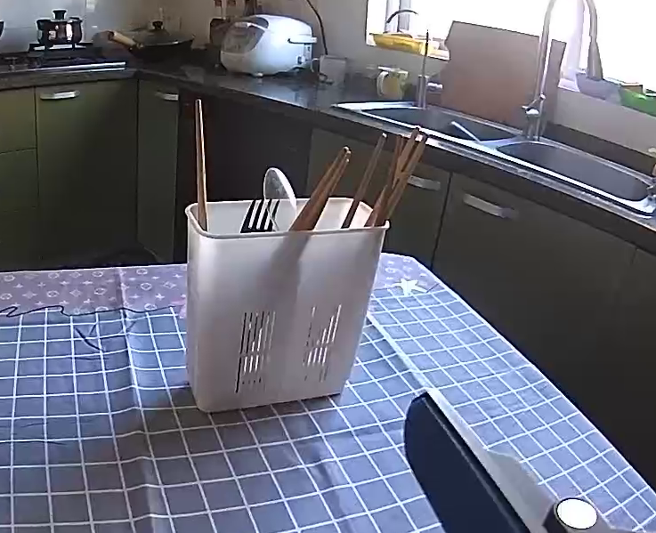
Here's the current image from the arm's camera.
Would pixel x=114, y=184 be farther from the viewpoint than the pale spoon at x=279, y=190? (yes/no)
yes
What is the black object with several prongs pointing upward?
A fork
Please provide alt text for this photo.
A white utensil holder stands on a checked tablecloth in a kitchen with dark green cabinets.
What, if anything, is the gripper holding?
Nothing
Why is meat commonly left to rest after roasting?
Resting allows the juices to redistribute, so that less liquid is lost when the meat is carved.
